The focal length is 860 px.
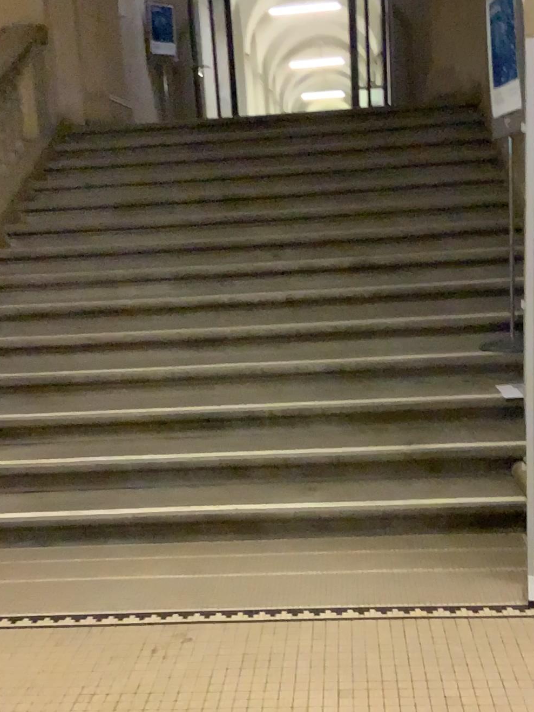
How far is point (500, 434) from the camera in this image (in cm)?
415

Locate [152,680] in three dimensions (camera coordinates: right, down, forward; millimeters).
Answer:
(-358, 1019, 2681)

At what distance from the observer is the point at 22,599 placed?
3316mm

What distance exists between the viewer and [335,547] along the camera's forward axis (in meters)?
3.65

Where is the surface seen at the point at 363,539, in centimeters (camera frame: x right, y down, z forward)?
(42, 80, 373)

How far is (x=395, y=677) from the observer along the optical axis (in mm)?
2602

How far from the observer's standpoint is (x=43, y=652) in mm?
2878

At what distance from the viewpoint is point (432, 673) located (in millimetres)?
2610

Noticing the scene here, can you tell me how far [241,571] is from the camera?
3459 mm

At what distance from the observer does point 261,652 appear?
281 cm

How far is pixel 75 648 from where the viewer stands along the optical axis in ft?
9.47

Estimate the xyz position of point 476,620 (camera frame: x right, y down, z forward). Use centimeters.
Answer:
(72, 91, 292)
